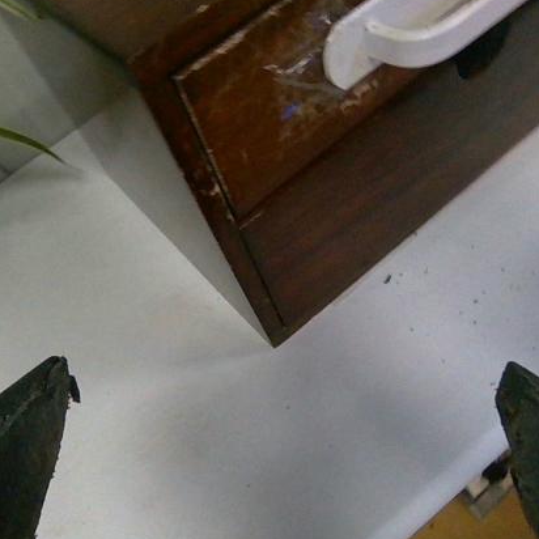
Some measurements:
Question: Along the approach vector, what's the offset from the TCP to the drawer near [264, 109]?
A: 2 centimeters B: 3 centimeters C: 7 centimeters D: 14 centimeters
Answer: D: 14 centimeters

Question: Within 4 centimeters, is the end effector aimed at the drawer near [264, 109]?
A: Yes B: No
Answer: A: Yes

